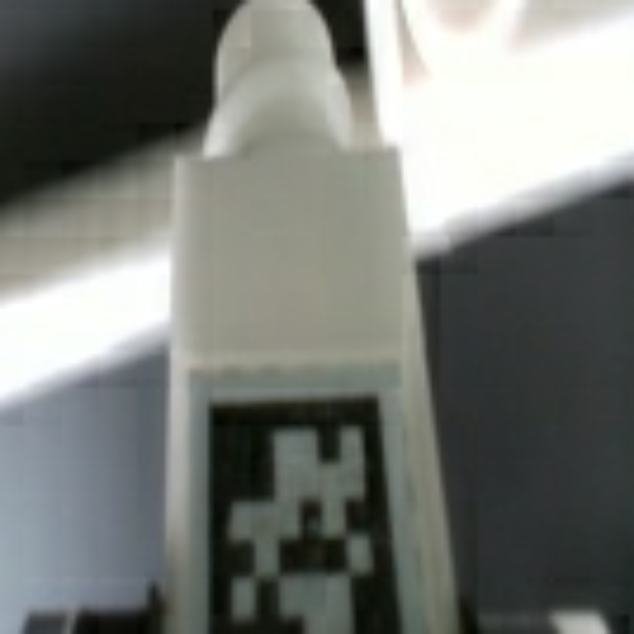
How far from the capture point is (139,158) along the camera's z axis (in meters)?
0.25

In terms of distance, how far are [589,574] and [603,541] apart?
14mm

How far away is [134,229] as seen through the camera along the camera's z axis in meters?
0.23

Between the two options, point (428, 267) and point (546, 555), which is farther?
point (546, 555)

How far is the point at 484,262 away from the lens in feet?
0.91

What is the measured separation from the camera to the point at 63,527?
315 mm

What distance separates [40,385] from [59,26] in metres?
0.09

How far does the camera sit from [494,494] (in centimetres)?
32.7

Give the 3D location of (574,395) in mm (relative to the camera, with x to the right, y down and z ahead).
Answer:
(102, 17, 307)

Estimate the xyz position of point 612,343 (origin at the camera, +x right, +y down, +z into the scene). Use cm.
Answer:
(11.3, 0.5, 29.8)

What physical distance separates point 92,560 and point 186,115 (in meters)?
0.14

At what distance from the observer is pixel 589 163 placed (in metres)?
0.23

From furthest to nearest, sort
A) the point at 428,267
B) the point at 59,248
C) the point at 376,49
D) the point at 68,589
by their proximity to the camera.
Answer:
the point at 68,589 > the point at 428,267 > the point at 59,248 > the point at 376,49

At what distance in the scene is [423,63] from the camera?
0.21m

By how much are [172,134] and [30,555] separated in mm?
142

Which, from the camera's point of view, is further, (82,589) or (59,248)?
(82,589)

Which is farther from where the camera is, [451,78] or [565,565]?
[565,565]

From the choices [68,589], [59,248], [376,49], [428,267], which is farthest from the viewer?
[68,589]

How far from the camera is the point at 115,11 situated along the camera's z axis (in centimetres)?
22.6

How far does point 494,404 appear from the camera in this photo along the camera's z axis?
0.30m

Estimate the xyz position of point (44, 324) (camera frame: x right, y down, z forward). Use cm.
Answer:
(-8.8, 0.1, 23.6)

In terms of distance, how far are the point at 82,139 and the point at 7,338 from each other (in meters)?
0.04

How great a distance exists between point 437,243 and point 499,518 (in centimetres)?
9.5
